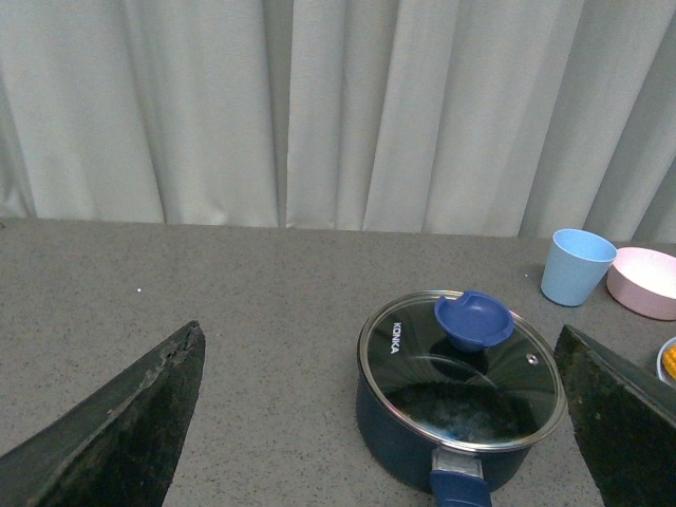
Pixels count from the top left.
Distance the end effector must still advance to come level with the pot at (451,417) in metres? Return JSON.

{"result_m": 0.130}

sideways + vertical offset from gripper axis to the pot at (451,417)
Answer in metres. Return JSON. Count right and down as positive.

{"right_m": 0.074, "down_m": 0.187}

